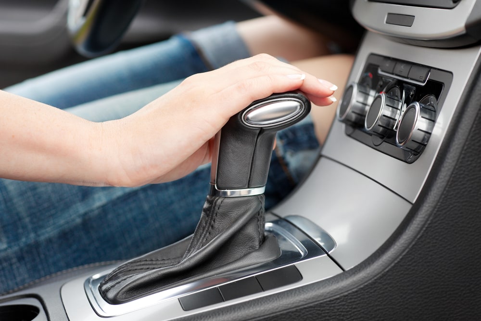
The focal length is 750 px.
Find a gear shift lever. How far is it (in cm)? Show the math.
Location: (221, 209)
Endpoints: (121, 302), (302, 95)
Apparent size = sqrt((302 - 121)^2 + (302 - 95)^2) = 275 px
Physical size ≈ 22.4 cm
Depth = focal length * physical size / apparent size = 750 * 22.4 / 275 = 61.1 cm
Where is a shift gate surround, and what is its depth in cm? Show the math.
Location: (289, 256)
Endpoints: (93, 308), (330, 237)
Apparent size = sqrt((330 - 93)^2 + (308 - 237)^2) = 247 px
Physical size ≈ 20.7 cm
Depth = focal length * physical size / apparent size = 750 * 20.7 / 247 = 62.9 cm
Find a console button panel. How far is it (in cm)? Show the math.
Location: (394, 106)
Endpoints: (346, 134), (450, 73)
Apparent size = sqrt((450 - 346)^2 + (134 - 73)^2) = 121 px
Physical size ≈ 10.4 cm
Depth = focal length * physical size / apparent size = 750 * 10.4 / 121 = 64.5 cm
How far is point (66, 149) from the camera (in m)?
0.586
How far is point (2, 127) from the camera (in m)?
0.570
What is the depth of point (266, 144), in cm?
61.0
